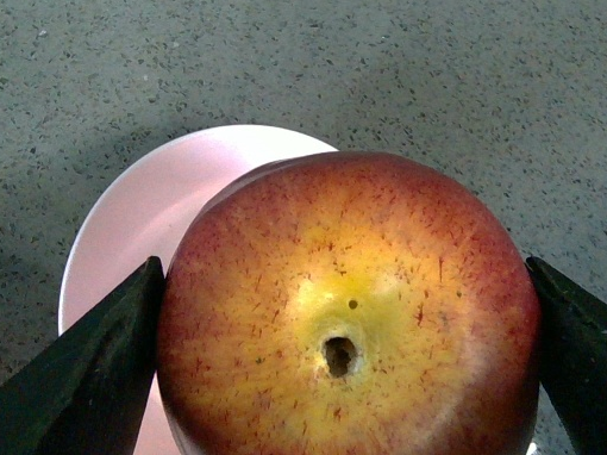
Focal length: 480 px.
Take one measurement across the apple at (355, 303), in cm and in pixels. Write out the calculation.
Physical size ≈ 6.6 cm
Edges: (163, 303), (537, 303)
Apparent size = 537 - 163 = 374 px
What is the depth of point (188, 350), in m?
0.07
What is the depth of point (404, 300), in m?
0.07
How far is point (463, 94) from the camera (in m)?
0.25
